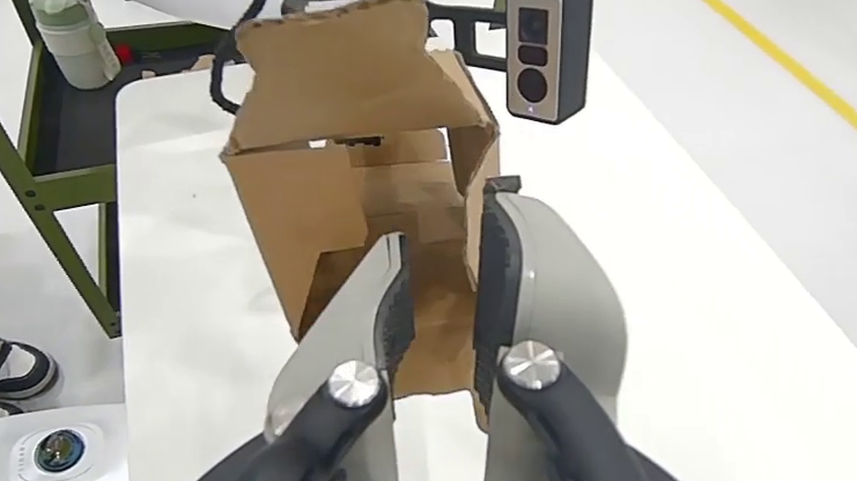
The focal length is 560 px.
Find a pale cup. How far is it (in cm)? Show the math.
Pixel: (71, 42)
Opposite edges: (47, 48), (100, 23)
Span in the image = sqrt((100 - 47)**2 + (48 - 23)**2) = 59 px
Actual span ~ 8.3 cm
Depth = focal length * actual span / span in the image = 560 * 8.3 / 59 = 78.8 cm
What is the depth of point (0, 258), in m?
1.156
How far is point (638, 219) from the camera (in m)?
0.561
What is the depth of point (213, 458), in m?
0.392
